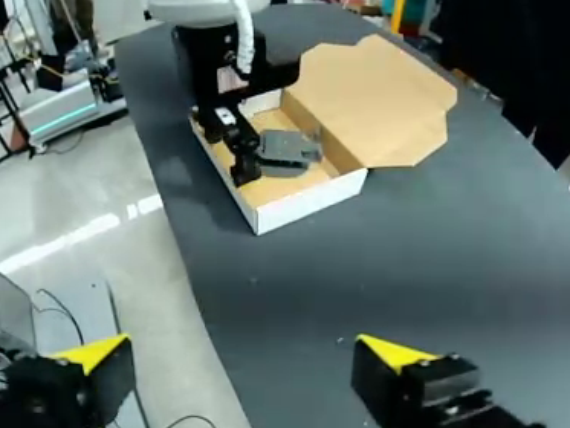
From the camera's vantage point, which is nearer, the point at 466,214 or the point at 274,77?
the point at 274,77

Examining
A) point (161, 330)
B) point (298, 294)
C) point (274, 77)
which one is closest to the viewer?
point (274, 77)

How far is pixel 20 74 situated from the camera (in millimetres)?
1565

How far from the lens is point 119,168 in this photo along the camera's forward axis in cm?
140.3

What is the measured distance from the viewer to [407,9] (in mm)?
2307

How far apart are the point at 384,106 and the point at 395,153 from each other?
0.252 feet

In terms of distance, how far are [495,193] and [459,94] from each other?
29.4 centimetres

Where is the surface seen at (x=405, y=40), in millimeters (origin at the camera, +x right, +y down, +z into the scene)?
(1119, -1512, 2399)

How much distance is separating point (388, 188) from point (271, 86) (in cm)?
21.2

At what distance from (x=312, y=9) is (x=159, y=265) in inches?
40.54

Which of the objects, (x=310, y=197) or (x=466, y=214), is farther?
(x=466, y=214)

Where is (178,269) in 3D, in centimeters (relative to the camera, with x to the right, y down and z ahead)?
(-38.9, 20.6, 111.7)

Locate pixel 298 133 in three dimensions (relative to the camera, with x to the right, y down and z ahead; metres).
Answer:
(0.019, -0.103, 0.404)

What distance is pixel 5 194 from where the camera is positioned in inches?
49.32

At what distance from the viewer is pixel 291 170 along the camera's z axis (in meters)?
0.389

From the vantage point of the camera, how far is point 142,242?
3.852ft

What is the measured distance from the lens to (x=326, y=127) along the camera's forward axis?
0.400 m

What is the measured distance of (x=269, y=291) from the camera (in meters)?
0.309

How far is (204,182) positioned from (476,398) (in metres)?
0.367

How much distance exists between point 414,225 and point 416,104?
0.156 m

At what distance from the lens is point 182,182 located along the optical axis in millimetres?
383

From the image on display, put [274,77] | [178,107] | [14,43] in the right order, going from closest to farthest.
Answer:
[274,77] → [178,107] → [14,43]

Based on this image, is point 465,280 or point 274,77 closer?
point 274,77
